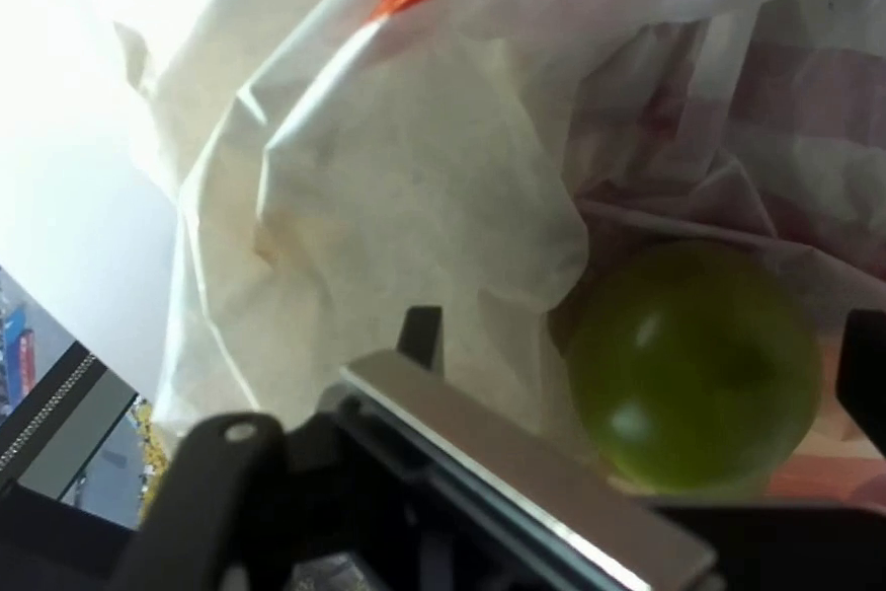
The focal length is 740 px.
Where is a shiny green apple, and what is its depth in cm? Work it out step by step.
Pixel: (692, 356)
Endpoints: (570, 382), (817, 349)
Size in pixels = √((817 - 570)² + (382 - 349)²) = 249 px
True size ≈ 6.1 cm
Depth = focal length · true size / size in pixels = 740 · 6.1 / 249 = 18.1 cm
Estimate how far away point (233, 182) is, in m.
0.14
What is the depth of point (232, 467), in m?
0.09
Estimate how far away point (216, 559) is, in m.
0.08
